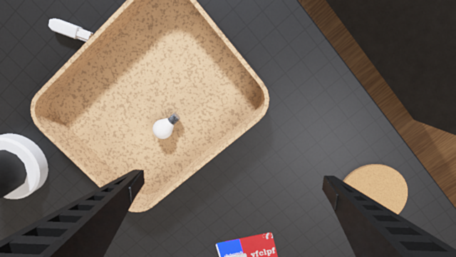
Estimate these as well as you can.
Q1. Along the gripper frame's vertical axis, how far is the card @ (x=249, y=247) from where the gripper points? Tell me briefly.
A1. 22 cm down.

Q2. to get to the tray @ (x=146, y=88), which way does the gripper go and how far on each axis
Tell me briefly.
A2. Travel 11 cm left, 1 cm up and 22 cm forward.

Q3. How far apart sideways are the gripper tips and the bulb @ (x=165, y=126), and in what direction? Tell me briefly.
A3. Looks like 9 cm left.

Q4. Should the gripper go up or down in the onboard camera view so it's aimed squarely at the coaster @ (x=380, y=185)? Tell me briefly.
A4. Move the hand down.

